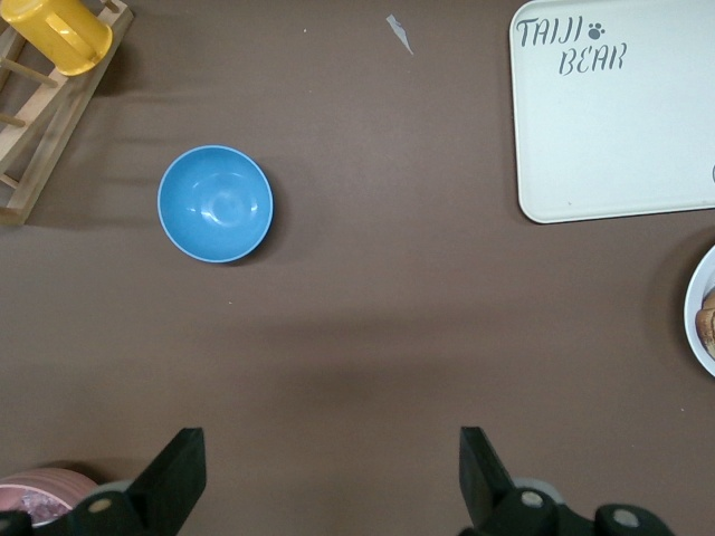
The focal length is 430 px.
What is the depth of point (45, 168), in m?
0.54
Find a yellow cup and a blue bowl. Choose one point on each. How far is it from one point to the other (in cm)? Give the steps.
Yellow cup: at (60, 28), depth ≈ 43.0 cm
Blue bowl: at (215, 201), depth ≈ 53.7 cm
Gap in the image plane ≈ 19.6 cm
Depth gap = 53.7 - 43.0 = 10.7 cm
Straight-line distance = sqrt(gap in the image plane^2 + depth gap^2) = sqrt(19.6^2 + 10.7^2) = 22.3 cm
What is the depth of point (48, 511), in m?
0.55
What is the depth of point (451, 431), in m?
0.58
